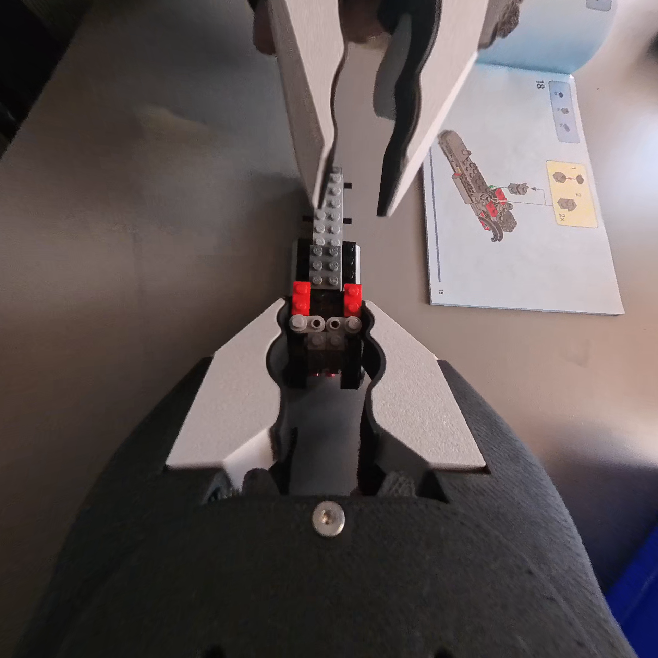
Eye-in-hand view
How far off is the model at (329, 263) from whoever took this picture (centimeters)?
roughly 13.9 centimeters
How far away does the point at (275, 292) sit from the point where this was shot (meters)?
roughly 0.156 meters
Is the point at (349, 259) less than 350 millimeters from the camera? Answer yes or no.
yes
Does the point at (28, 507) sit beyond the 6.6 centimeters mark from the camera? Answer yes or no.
yes
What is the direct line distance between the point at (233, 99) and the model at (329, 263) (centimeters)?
roughly 14.3 centimeters
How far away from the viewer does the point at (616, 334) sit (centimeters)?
roughly 17.1 centimeters
